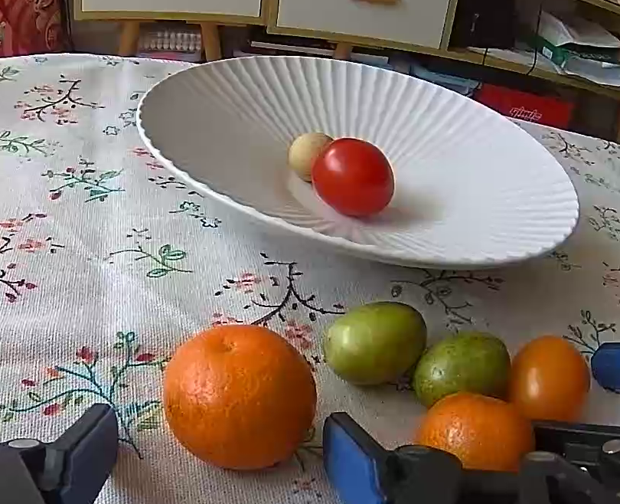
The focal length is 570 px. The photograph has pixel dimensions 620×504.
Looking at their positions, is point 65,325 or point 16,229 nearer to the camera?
point 65,325

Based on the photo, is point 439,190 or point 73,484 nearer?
point 73,484

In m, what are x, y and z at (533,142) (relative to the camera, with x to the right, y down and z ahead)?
(0.124, -0.060, 0.294)

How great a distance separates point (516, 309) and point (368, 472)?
15.6 centimetres

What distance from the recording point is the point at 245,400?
0.137 meters

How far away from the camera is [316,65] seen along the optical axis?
34.2 centimetres

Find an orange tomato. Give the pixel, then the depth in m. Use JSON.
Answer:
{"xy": [549, 378], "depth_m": 0.175}

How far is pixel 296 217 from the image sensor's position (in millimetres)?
243

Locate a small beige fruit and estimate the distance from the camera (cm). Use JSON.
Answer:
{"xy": [307, 154], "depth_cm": 27.2}

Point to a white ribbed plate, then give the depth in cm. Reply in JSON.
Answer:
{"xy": [468, 133], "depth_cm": 31.5}

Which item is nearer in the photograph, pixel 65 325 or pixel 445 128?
pixel 65 325

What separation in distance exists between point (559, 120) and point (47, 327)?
4.688ft

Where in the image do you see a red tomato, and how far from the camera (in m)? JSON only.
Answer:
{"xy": [353, 177], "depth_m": 0.248}

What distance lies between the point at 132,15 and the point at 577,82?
1.014 metres

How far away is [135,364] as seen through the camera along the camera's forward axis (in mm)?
174

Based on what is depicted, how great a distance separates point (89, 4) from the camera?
984mm

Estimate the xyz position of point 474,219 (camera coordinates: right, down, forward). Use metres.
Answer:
(0.076, -0.015, 0.257)

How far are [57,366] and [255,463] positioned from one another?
72mm

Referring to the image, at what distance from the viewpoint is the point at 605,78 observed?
120.9 cm

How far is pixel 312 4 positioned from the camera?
1069 mm

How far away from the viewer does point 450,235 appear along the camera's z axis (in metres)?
0.246
